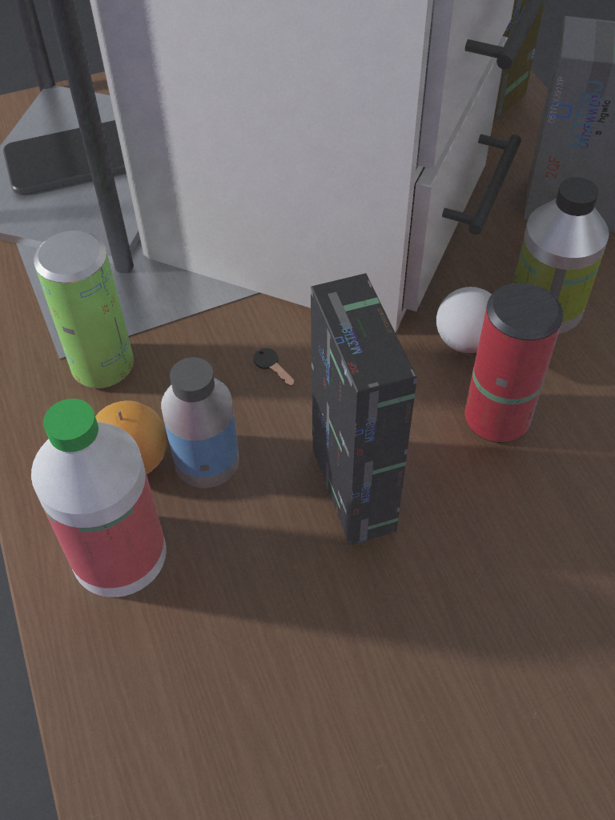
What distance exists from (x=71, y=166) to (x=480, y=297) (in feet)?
1.409

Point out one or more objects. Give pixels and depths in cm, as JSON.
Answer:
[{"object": "can", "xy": [512, 360], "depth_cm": 66.6}, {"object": "bottle", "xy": [200, 424], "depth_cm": 66.7}]

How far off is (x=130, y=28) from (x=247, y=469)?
336 millimetres

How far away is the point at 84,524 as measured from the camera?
0.592m

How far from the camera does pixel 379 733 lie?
2.031ft

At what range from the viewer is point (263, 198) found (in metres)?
0.756

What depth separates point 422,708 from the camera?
62.9cm

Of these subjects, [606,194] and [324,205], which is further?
[606,194]

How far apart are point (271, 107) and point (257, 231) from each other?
12.9 centimetres

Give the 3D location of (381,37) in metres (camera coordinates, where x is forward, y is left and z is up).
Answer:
(0.601, -0.047, 0.237)

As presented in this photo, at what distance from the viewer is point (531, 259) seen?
2.520 feet

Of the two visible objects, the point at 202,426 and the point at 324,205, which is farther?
the point at 324,205

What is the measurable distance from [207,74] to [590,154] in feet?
1.154

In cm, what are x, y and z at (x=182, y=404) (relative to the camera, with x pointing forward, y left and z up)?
(66.2, 8.8, 0.4)

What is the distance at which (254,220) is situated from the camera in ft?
2.557

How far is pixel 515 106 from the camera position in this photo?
1004 millimetres

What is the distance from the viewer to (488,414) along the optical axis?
724 millimetres

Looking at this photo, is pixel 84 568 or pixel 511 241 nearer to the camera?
pixel 84 568
